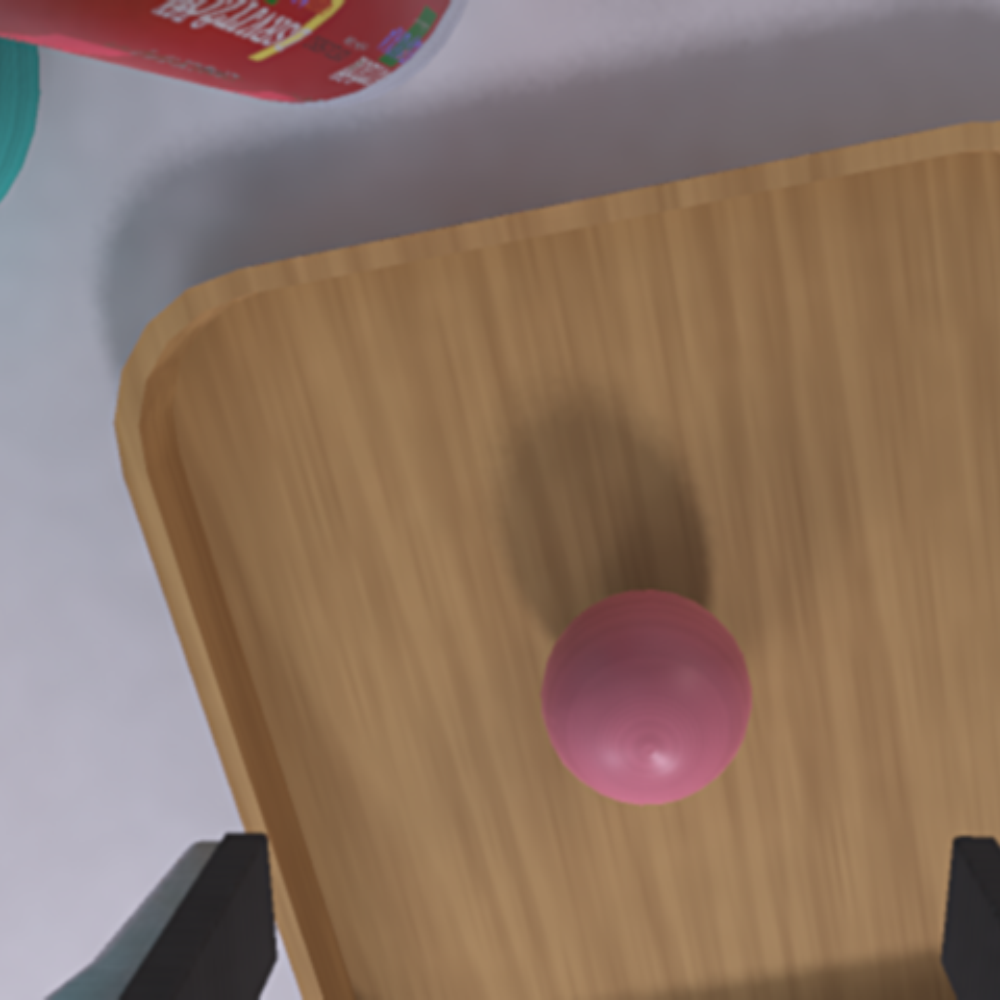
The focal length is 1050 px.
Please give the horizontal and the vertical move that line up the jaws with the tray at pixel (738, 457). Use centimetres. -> right 2.7 cm and up 3.3 cm
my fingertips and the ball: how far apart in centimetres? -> approx. 6.5 cm
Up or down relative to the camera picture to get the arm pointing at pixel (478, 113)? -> up
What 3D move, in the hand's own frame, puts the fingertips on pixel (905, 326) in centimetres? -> right 6.0 cm, up 6.1 cm and forward 10.3 cm
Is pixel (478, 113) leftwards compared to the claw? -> yes
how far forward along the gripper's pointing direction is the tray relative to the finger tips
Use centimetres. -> approx. 10.4 cm
